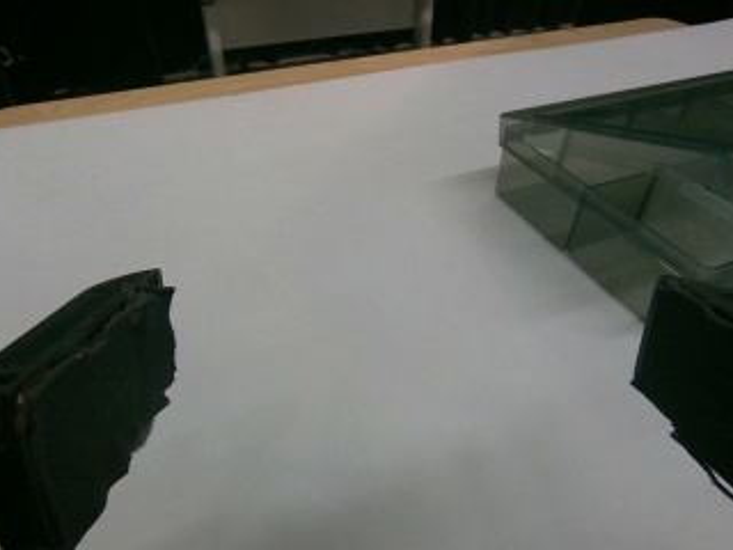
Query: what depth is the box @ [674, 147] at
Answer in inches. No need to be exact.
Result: 10
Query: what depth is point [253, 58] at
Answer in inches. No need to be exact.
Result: 80
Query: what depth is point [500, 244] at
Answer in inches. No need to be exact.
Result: 10
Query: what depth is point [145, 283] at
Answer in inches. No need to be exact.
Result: 3
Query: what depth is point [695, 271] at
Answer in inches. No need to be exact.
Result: 7
